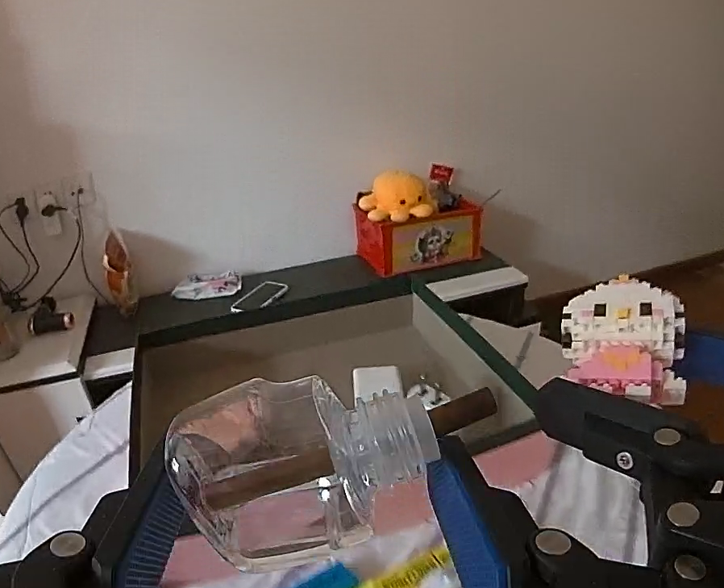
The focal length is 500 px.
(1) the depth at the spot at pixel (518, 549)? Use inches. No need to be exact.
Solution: 3 inches.
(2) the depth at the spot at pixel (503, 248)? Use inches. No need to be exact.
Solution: 68 inches.
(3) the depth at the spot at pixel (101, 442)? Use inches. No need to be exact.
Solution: 14 inches.
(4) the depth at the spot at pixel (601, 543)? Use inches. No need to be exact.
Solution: 10 inches.
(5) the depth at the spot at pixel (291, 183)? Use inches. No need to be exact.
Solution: 54 inches.
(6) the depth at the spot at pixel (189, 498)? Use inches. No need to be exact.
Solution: 4 inches.
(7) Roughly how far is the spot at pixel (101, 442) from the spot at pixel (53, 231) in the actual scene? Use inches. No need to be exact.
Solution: 41 inches.
